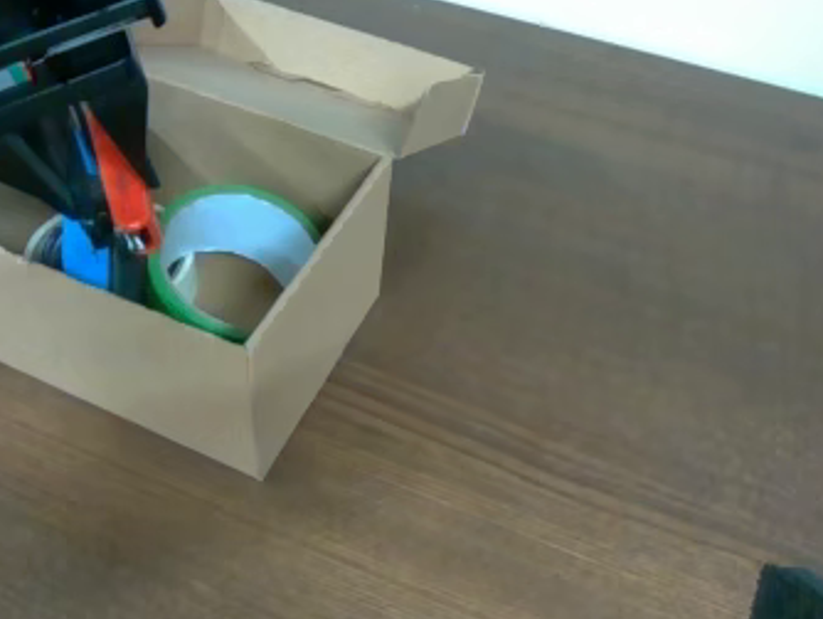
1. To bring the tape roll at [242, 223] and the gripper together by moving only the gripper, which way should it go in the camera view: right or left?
left
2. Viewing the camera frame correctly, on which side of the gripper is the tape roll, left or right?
left
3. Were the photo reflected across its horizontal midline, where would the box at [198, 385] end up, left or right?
left
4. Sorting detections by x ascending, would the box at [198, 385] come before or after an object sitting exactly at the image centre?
before
